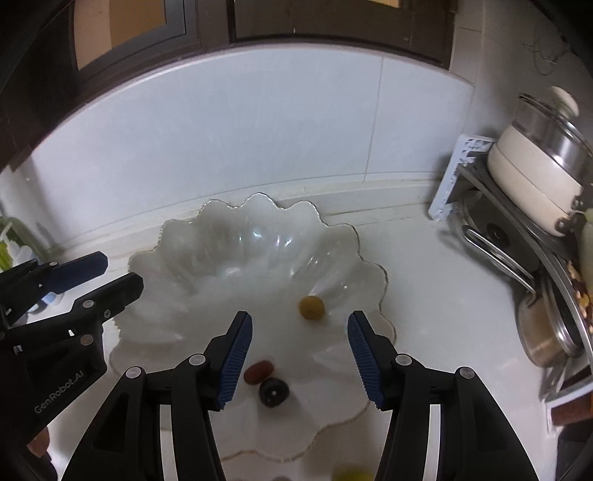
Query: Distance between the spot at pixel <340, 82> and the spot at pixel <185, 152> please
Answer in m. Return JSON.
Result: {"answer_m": 0.207}
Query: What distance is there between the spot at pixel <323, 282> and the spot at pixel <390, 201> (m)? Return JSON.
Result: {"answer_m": 0.210}
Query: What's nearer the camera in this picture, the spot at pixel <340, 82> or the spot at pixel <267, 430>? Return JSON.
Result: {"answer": "spot at pixel <267, 430>"}
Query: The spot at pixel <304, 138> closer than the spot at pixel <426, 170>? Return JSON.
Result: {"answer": true}
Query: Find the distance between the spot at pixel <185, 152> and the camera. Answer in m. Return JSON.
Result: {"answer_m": 0.238}
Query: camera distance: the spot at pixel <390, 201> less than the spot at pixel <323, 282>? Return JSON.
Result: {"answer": false}
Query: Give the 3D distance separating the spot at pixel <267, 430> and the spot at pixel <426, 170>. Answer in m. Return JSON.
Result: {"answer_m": 0.435}
